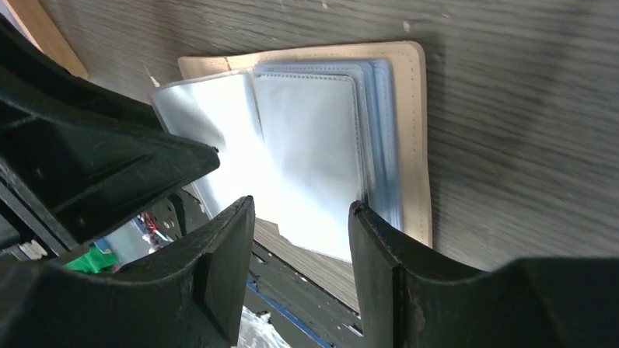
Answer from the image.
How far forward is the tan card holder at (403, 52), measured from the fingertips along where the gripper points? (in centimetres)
approximately 1.9 centimetres
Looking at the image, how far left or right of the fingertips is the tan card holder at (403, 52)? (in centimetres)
3.5 centimetres right
